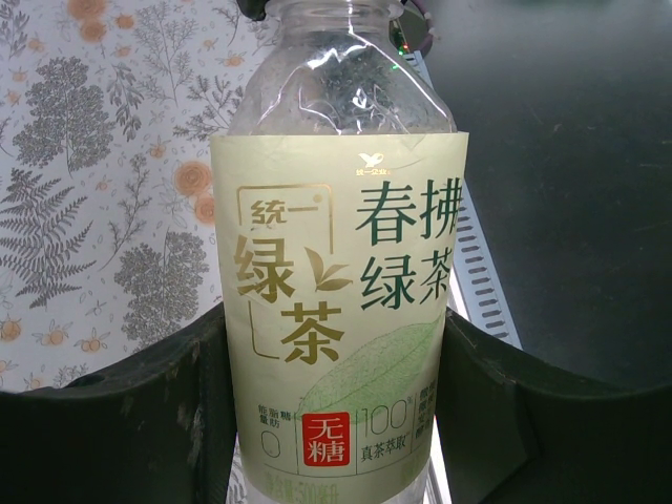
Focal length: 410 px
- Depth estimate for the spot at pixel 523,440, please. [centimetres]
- The camera sees the spot at pixel 523,440 at a depth of 6.4 cm.
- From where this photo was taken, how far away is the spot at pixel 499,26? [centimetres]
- The spot at pixel 499,26 has a depth from the camera of 50.5 cm.
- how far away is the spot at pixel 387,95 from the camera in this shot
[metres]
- Relative to the camera, the spot at pixel 387,95 sits at a depth of 0.094 m.
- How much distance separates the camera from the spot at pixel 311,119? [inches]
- Relative to the camera, the spot at pixel 311,119 sits at a depth of 3.5 in.
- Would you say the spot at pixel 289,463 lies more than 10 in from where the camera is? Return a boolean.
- False
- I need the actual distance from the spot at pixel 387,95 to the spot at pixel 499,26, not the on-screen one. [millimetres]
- The vector from the spot at pixel 387,95 to the spot at pixel 499,26 has a length of 516 mm.
